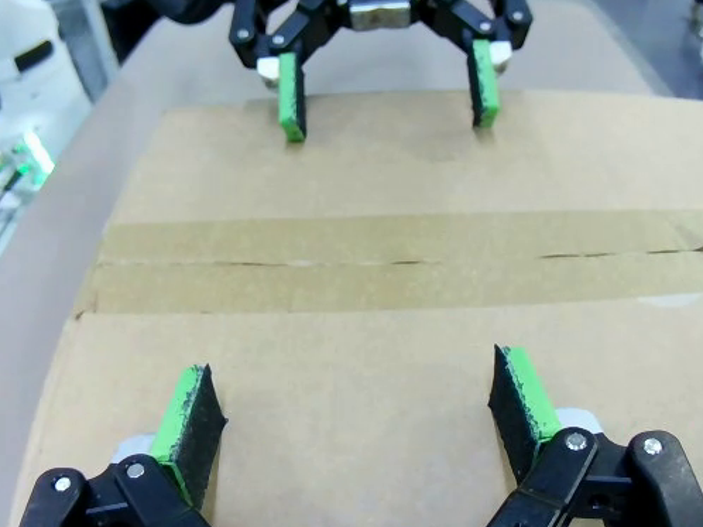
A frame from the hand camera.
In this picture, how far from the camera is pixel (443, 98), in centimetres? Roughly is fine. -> 26 cm
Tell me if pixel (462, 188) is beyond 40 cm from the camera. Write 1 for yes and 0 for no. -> 0
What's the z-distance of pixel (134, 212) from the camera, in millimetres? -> 215 mm
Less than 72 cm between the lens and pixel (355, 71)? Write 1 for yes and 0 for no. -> 1
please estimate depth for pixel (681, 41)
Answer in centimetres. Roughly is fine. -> 220 cm
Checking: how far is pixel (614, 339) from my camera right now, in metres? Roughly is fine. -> 0.16 m
